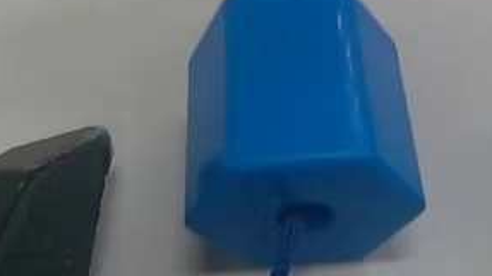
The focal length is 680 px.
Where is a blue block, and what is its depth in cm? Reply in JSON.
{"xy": [299, 122], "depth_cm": 8.2}
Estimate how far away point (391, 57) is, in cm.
10.0
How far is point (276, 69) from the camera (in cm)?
8.8
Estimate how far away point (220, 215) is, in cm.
8.5
